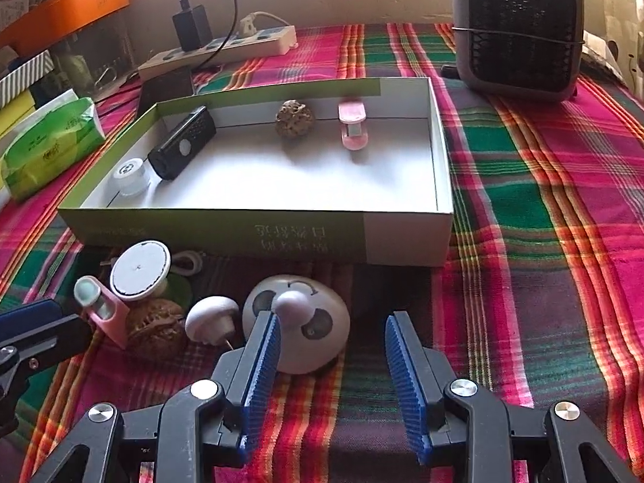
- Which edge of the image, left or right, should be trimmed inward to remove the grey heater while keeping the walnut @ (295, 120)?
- right
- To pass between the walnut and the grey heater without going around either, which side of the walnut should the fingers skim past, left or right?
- right
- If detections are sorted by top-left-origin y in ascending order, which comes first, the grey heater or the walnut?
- the grey heater
